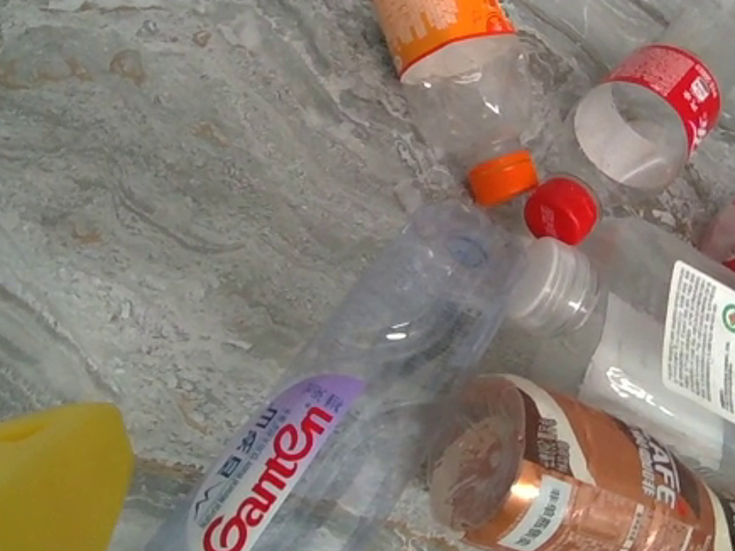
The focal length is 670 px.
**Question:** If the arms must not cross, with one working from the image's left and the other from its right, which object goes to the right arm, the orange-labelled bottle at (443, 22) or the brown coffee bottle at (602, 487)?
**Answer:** the brown coffee bottle

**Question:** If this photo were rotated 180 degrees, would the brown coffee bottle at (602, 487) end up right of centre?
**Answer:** no

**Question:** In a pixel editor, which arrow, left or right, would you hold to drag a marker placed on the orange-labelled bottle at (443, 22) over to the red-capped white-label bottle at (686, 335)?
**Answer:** right

